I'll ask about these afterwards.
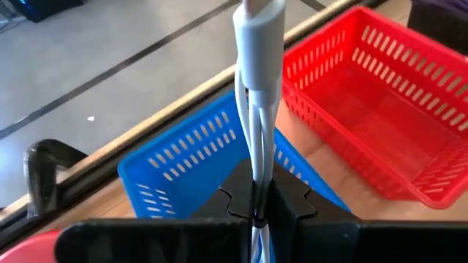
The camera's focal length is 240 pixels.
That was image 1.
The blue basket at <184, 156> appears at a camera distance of 20.3 centimetres.
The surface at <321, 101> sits 23.8 centimetres from the camera.
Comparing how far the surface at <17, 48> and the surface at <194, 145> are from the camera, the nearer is the surface at <194, 145>.
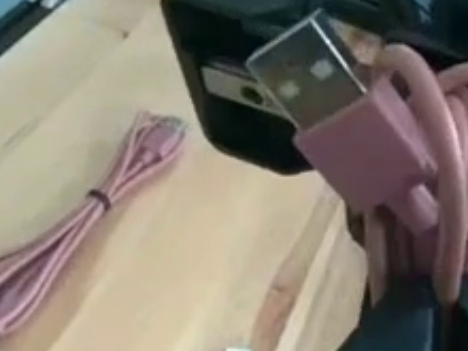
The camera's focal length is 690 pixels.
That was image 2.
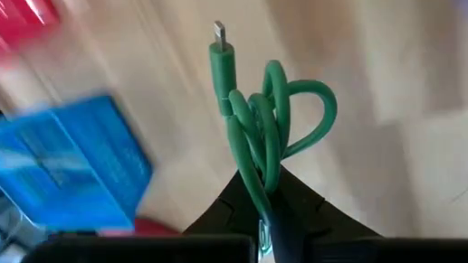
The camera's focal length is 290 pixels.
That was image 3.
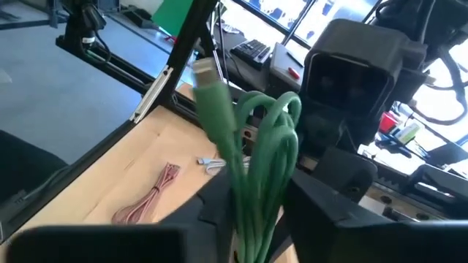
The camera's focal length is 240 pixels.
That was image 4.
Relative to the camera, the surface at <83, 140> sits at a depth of 140.7 centimetres.
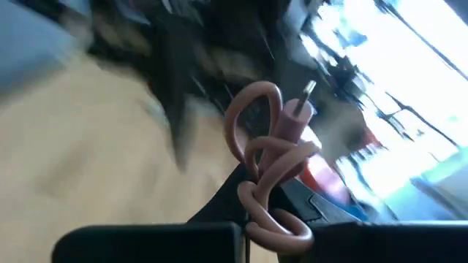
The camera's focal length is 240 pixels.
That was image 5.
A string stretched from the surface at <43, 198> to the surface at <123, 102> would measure 21.8 centimetres.
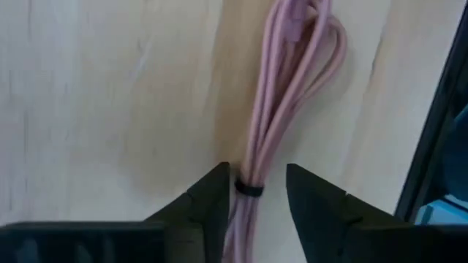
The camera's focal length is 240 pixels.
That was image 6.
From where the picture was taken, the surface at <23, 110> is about 8.5 centimetres away.
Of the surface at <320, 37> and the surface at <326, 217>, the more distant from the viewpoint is the surface at <320, 37>.
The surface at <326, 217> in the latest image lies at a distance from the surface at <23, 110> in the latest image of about 10.9 centimetres.
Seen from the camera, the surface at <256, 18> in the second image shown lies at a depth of 15.1 centimetres.
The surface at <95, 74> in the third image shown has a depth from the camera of 24.8 centimetres.
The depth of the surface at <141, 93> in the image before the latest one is 48.6 centimetres.
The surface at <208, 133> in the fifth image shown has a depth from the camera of 52.2 centimetres.
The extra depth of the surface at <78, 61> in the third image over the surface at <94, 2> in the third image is 3.6 centimetres.
